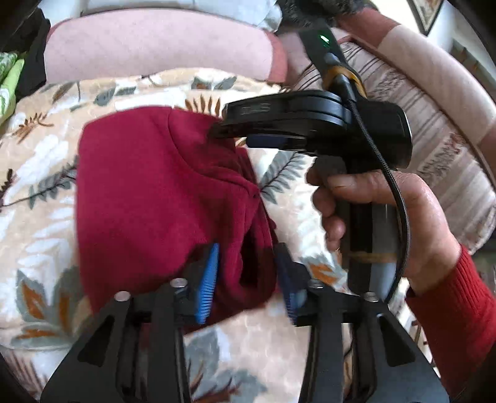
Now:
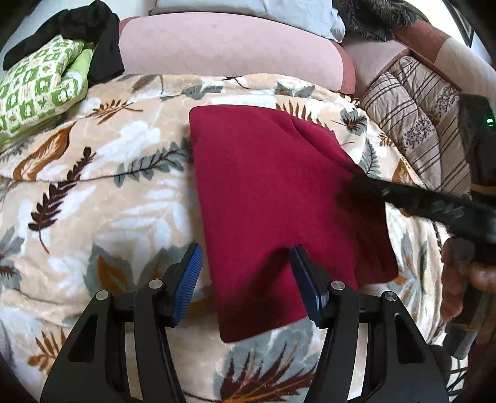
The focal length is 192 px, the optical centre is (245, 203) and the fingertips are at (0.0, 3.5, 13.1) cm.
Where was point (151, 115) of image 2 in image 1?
[60, 129]
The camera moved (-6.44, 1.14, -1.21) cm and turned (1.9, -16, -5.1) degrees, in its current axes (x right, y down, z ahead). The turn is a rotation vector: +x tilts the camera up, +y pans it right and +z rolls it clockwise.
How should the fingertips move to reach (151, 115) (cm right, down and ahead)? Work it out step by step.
In image 1: (60, 129)
Lens distortion: too large to triangulate
Estimated depth: about 26.0 cm
Right of the camera: about -15.3 cm
Down from the camera: about -14.3 cm
From the fingertips = (right, down, depth) - fingertips = (-15.3, -14.3, 26.0) - (0.0, 3.5, 13.1) = (-15.3, -17.8, 12.9) cm
Is that point where the fingertips would close? no
